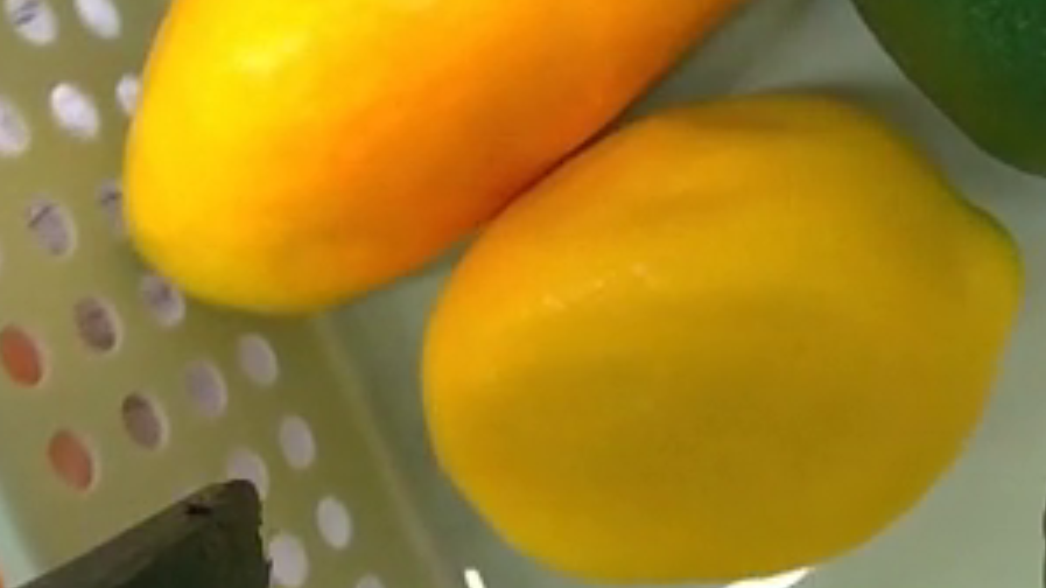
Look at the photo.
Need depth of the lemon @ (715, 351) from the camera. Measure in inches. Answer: About 6.6 inches.
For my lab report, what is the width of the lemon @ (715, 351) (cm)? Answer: About 7.7 centimeters.
